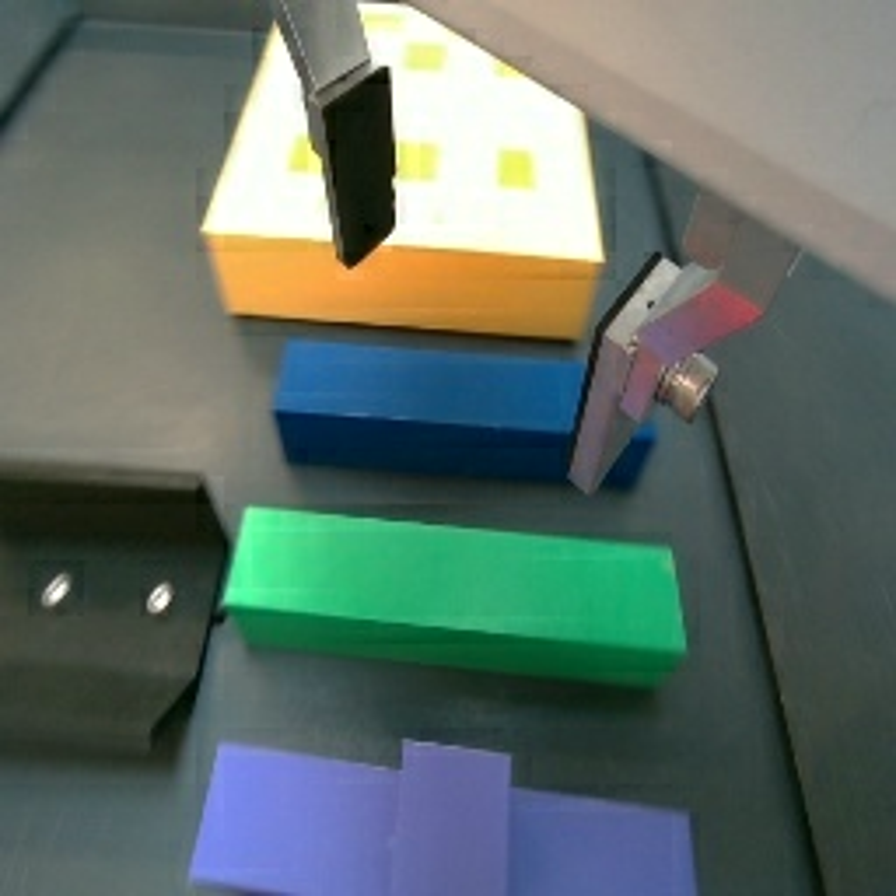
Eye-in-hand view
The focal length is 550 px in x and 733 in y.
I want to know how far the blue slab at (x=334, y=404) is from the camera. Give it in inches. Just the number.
11.1
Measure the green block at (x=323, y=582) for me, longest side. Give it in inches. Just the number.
7.8
